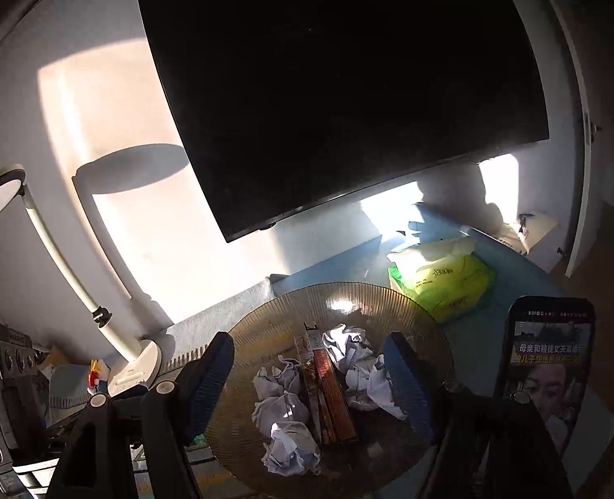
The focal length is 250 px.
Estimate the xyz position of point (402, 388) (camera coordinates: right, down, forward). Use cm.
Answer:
(3.5, 5.0, 7.7)

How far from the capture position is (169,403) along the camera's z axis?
0.189 feet

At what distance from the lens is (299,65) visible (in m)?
0.272

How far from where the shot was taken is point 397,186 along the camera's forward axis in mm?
516

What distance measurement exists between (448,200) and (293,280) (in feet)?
1.440

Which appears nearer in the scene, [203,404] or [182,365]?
[203,404]

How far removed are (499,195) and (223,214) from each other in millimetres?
802

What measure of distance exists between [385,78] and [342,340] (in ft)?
1.233

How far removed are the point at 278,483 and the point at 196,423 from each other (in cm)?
17.0

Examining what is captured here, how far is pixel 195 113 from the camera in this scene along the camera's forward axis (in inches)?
10.42

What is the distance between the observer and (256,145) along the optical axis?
0.304 meters

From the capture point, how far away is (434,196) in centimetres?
55.5

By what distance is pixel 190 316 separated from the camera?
0.488m

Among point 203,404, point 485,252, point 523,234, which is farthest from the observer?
point 523,234

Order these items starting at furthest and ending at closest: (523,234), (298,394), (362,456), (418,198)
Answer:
(523,234) > (418,198) > (298,394) > (362,456)

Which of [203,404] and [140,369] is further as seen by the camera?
[140,369]

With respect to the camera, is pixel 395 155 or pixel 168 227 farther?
pixel 168 227

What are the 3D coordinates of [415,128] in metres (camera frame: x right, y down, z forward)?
(0.173, -0.199, 0.351)

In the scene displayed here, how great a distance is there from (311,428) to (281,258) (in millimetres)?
338

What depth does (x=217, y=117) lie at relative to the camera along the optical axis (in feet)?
0.901

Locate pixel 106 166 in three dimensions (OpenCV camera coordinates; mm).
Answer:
(-353, -157, 327)

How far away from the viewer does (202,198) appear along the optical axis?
413mm

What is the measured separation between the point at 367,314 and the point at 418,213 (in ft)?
0.779
